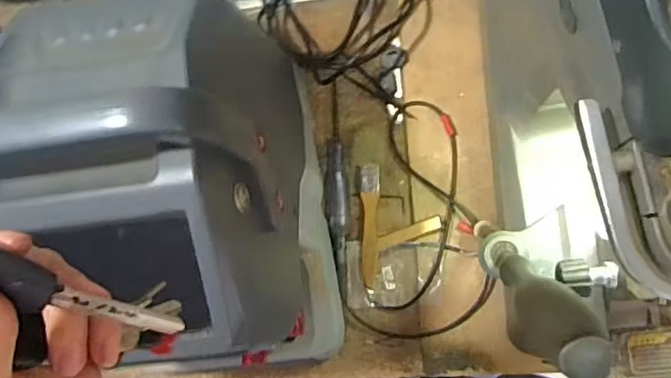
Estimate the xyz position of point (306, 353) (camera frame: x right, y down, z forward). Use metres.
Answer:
(-0.029, 0.168, 0.602)

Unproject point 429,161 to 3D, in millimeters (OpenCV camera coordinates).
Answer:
(102, -29, 642)

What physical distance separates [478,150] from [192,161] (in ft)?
1.156

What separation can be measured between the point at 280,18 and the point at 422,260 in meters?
0.322

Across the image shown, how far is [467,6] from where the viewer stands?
0.650m

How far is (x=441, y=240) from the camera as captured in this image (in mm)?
625

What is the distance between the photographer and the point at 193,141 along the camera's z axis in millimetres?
378

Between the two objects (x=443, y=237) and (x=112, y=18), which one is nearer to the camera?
(x=112, y=18)

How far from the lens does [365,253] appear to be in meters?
0.632

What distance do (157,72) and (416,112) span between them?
32.1 cm

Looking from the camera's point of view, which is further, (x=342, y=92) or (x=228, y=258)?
(x=342, y=92)

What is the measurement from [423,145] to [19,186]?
391 mm

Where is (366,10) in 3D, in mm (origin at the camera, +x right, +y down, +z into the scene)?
(36, -199, 677)

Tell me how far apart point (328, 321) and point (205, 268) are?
243 millimetres

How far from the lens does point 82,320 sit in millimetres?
226

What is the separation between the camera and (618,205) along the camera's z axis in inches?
11.29

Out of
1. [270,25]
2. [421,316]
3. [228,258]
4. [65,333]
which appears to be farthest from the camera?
[270,25]

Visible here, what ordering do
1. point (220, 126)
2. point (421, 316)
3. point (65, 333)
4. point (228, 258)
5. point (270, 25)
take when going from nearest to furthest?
point (65, 333) < point (228, 258) < point (220, 126) < point (421, 316) < point (270, 25)

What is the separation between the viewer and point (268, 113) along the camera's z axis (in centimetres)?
52.9

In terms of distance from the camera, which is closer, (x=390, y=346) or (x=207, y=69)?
(x=207, y=69)

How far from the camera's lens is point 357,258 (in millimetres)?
638

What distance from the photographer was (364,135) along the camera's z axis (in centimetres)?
64.7

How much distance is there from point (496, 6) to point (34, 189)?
1.330 feet
